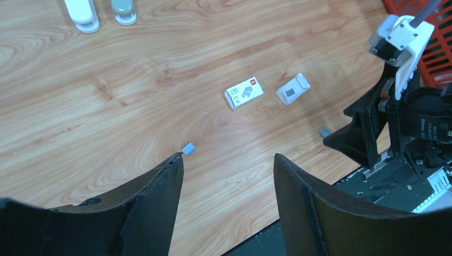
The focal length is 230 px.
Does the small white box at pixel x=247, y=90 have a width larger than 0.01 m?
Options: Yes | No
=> Yes
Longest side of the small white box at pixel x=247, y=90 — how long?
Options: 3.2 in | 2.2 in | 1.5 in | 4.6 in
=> 2.2 in
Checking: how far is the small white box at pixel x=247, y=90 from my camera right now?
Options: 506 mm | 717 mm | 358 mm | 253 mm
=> 358 mm
